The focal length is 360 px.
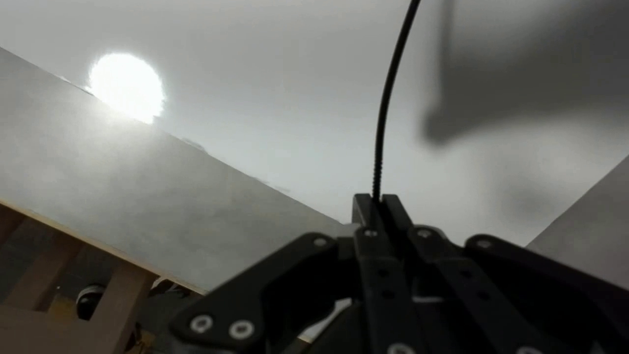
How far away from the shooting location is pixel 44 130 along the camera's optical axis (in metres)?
0.241

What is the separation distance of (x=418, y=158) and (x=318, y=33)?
4.09 inches

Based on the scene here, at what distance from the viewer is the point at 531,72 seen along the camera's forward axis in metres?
0.216

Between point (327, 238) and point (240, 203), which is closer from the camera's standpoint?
point (327, 238)

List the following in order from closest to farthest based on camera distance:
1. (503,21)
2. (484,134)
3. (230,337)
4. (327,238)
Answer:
(230,337)
(327,238)
(503,21)
(484,134)

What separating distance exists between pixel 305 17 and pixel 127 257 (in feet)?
0.750

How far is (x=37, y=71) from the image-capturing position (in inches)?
8.78

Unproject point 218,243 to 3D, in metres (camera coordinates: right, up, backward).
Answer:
(-0.075, -0.050, -0.281)

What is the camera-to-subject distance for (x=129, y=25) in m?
0.210

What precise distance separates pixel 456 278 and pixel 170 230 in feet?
0.768

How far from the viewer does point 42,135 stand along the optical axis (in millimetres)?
243

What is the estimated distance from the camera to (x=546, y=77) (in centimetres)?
21.7

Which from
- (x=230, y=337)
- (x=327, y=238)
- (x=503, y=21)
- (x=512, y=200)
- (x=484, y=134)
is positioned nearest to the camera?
(x=230, y=337)

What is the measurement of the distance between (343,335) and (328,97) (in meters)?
0.167

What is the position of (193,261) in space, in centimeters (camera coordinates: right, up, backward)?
(-9.7, -6.7, -29.0)

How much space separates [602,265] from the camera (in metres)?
0.285

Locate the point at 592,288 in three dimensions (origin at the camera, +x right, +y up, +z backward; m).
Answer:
(0.075, -0.030, -0.098)

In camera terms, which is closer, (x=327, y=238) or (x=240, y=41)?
(x=327, y=238)

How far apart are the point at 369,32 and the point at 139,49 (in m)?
0.136

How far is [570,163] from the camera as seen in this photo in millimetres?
242

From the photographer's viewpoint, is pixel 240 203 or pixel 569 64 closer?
pixel 569 64

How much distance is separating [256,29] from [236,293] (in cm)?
16.4

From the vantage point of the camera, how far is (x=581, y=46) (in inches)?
8.20
